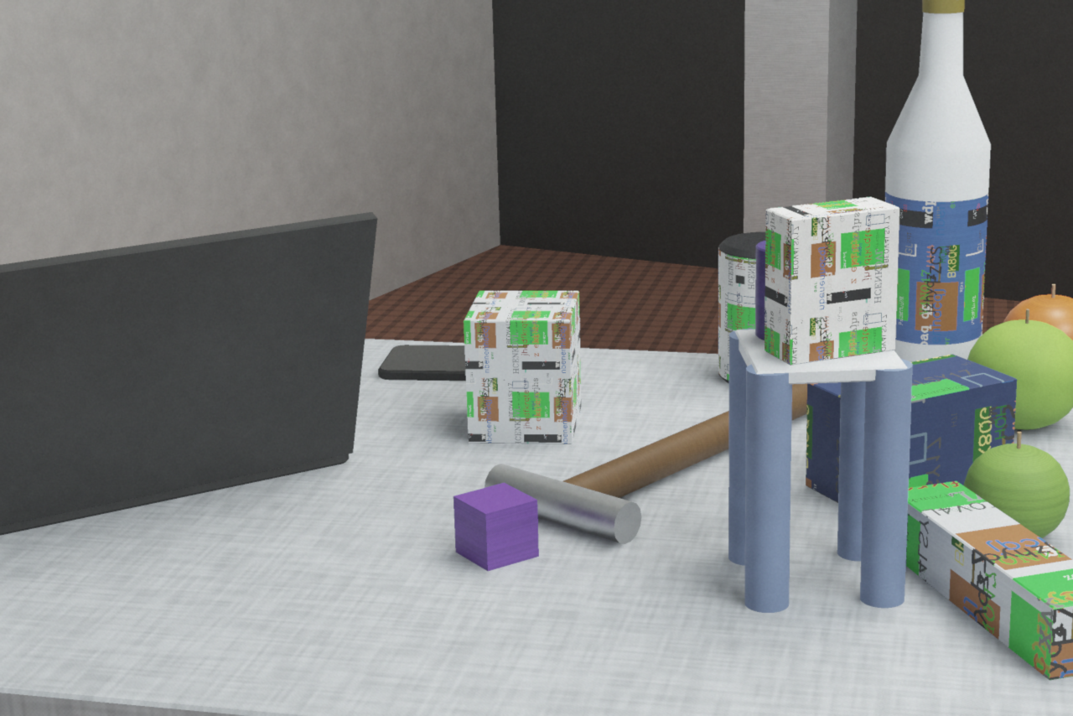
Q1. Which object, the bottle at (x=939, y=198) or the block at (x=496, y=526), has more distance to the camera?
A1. The bottle.

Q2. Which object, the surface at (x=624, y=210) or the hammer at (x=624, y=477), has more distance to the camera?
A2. The surface at (x=624, y=210).

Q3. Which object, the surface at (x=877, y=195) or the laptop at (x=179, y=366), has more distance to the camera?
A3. The surface at (x=877, y=195).

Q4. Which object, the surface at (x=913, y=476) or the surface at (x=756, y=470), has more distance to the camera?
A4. The surface at (x=913, y=476).

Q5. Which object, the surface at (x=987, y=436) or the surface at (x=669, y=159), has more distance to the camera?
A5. The surface at (x=669, y=159).

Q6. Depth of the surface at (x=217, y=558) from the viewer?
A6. 1.15 m.

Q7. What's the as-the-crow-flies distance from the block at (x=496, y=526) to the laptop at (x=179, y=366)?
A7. 0.24 m.

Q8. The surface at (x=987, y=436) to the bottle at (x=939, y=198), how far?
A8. 0.23 m.

